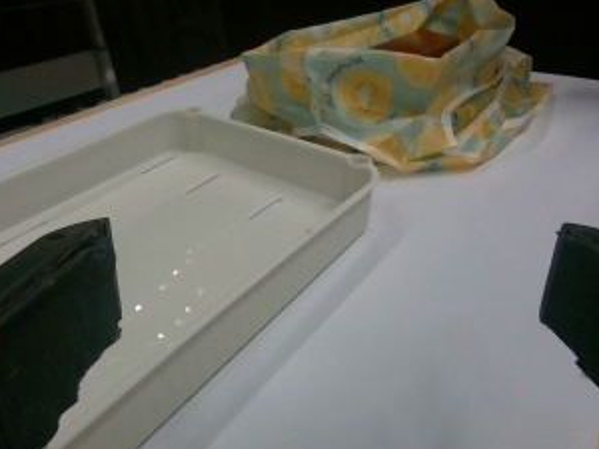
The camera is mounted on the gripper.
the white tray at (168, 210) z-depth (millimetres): 304
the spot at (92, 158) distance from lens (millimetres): 321
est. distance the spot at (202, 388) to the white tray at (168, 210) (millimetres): 148
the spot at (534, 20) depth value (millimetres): 602
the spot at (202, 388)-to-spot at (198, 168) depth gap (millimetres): 159
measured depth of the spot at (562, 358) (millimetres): 200
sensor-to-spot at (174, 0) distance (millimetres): 1585
